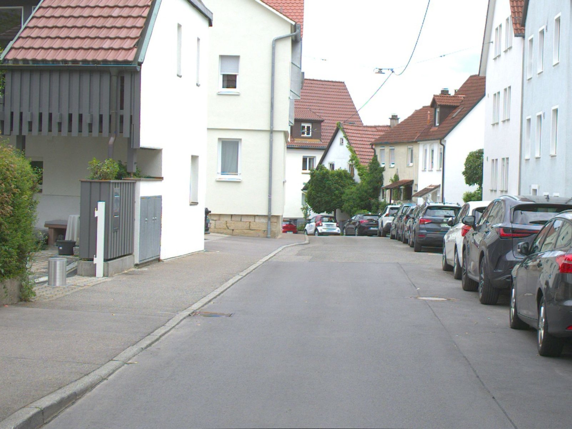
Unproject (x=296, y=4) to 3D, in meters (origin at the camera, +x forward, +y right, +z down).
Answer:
(48.61, 0.43, -8.29)

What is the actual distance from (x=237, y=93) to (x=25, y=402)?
115 ft

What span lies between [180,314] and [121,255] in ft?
19.4

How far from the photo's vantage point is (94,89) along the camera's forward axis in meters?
23.1

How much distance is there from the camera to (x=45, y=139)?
25912 millimetres

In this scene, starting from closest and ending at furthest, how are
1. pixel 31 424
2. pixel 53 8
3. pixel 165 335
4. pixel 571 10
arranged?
pixel 31 424 → pixel 165 335 → pixel 53 8 → pixel 571 10

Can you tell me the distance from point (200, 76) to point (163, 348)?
15821mm

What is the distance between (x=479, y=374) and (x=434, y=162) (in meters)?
67.1

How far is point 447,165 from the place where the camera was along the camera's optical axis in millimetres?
74305

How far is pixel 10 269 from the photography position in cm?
1431

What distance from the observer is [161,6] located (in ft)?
78.3

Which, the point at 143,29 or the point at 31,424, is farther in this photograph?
the point at 143,29

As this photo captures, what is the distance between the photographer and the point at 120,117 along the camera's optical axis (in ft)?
75.4

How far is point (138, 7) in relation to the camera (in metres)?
24.0

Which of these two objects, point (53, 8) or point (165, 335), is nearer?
point (165, 335)

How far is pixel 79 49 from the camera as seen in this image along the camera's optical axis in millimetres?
23307

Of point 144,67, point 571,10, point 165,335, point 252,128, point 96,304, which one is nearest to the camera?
point 165,335

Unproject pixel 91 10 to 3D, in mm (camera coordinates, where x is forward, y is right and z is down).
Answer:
(24309, -3856, -4011)

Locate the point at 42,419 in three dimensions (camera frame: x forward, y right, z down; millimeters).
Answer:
(7733, -1533, 1282)

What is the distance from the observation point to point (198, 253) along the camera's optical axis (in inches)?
1111

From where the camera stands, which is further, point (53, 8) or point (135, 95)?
point (53, 8)

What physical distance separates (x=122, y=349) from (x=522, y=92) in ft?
121

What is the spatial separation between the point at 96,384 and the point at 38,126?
1478 cm
